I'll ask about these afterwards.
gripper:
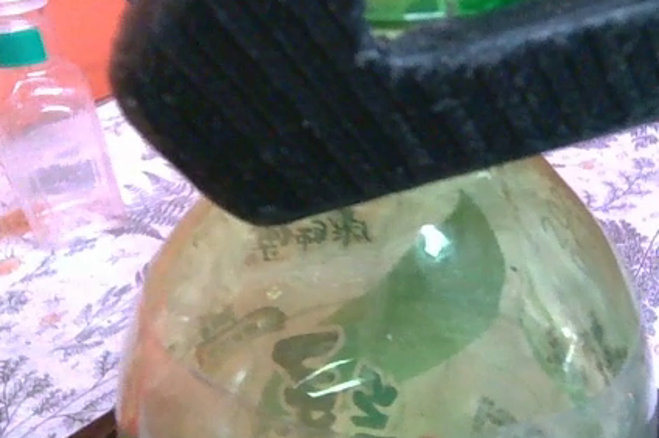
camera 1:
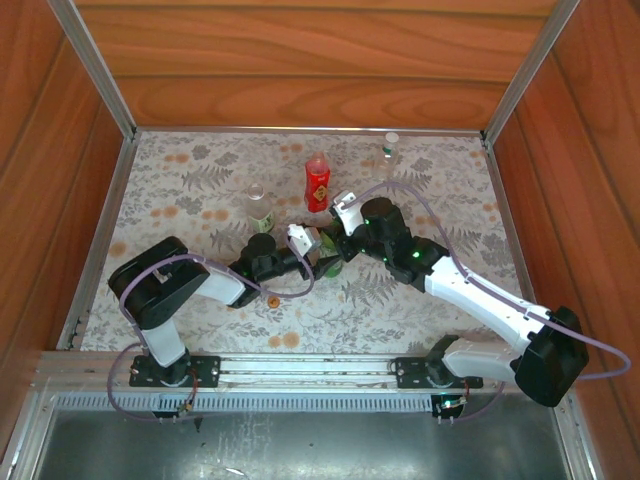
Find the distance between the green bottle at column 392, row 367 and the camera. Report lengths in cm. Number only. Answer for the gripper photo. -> 6.1
